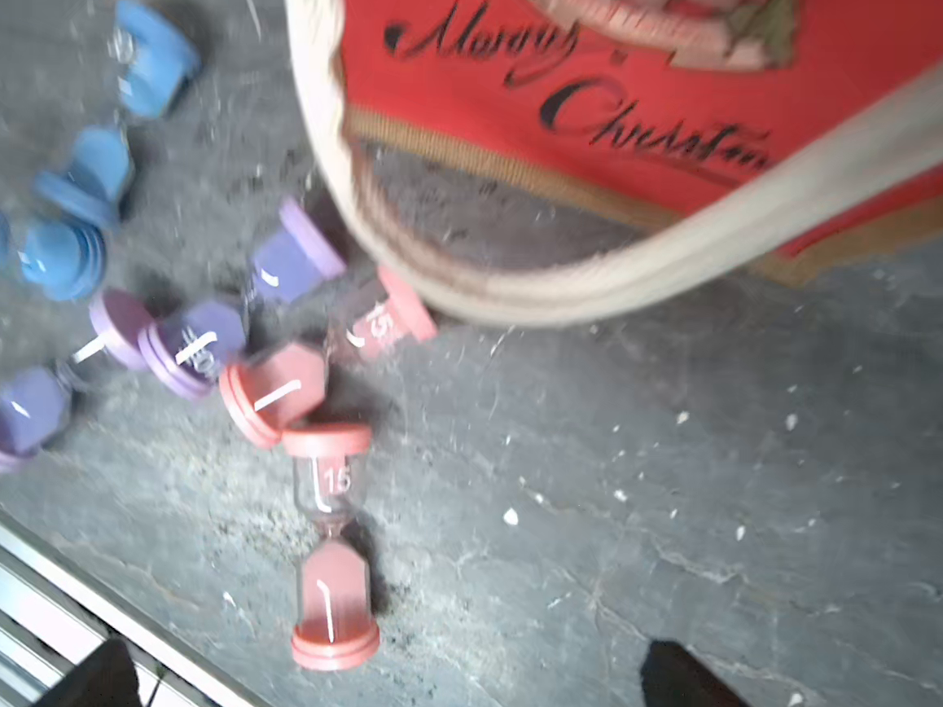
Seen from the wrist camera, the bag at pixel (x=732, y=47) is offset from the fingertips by 9.7 cm to the right.
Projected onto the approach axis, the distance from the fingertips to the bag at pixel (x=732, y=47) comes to 12.2 cm.
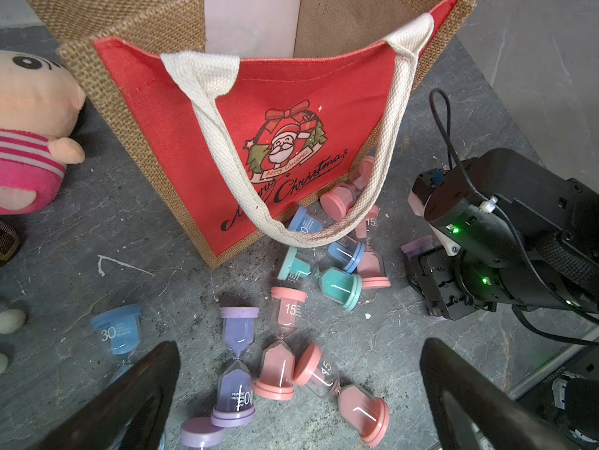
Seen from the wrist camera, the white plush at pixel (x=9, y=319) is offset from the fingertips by 29.7 cm to the left.
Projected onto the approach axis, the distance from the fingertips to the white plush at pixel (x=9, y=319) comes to 12.2 cm.
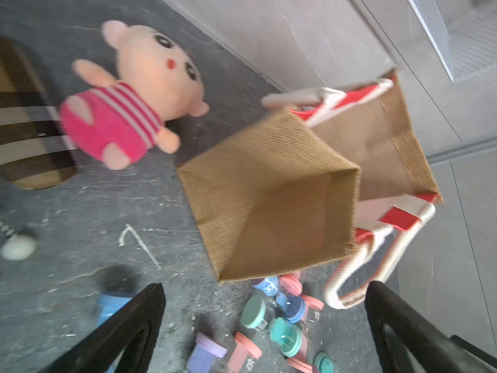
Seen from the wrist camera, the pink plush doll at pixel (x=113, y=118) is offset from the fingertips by 16.7 cm to the left.
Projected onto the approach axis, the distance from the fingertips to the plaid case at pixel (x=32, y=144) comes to 13.9 cm.
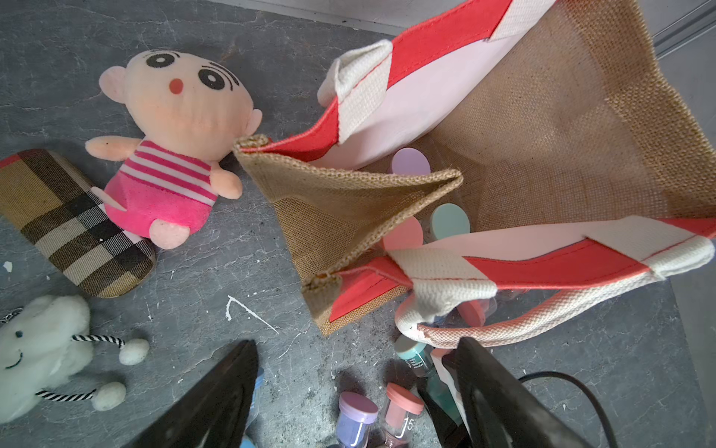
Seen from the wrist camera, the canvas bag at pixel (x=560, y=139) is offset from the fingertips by 17.4 cm to the right.
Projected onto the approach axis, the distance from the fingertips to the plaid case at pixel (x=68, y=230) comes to 13.6 cm.
